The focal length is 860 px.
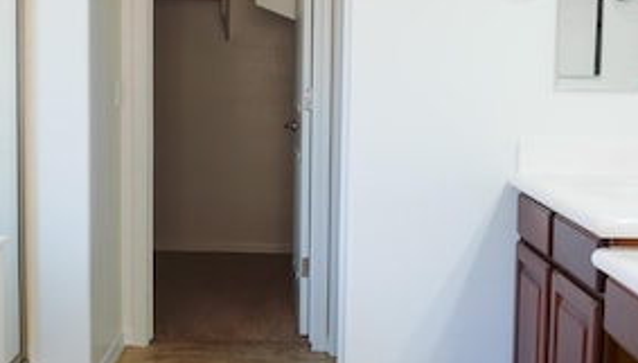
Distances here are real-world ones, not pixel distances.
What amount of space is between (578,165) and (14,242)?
188 centimetres

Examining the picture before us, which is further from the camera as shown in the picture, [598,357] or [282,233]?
[282,233]

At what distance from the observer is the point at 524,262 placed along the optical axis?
262 centimetres

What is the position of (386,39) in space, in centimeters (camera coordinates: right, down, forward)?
(20, -44, 268)

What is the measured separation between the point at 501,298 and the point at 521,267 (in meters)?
0.17

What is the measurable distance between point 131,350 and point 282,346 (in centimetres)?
64

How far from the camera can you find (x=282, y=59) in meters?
5.50

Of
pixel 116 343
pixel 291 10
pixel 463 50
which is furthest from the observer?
pixel 291 10

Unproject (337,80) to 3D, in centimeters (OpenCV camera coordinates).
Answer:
(7, -41, 345)

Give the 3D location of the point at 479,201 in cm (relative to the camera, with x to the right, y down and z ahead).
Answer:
(49, 6, 274)

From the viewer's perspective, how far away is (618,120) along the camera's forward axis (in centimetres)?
276

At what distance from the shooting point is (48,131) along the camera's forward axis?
9.75ft

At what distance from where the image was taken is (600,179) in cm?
267

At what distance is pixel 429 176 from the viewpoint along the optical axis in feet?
8.96

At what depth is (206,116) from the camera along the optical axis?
18.1 feet

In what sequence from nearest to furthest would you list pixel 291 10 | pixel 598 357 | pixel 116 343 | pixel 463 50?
pixel 598 357 → pixel 463 50 → pixel 116 343 → pixel 291 10

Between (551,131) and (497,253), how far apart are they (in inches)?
16.2

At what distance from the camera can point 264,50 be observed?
5473 millimetres

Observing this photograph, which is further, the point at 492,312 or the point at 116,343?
the point at 116,343

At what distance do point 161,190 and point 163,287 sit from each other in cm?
114

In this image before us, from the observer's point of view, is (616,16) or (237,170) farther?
(237,170)

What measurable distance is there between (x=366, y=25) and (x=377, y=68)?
0.14m

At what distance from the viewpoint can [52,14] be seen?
293cm
